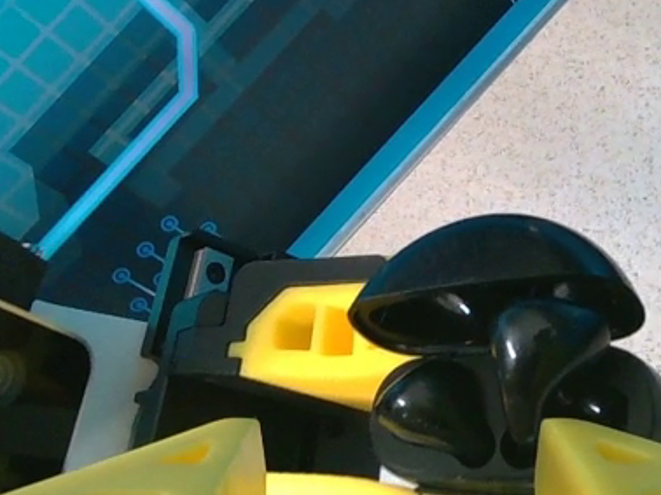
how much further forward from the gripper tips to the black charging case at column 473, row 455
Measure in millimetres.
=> 12
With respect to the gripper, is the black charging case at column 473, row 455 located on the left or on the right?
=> right
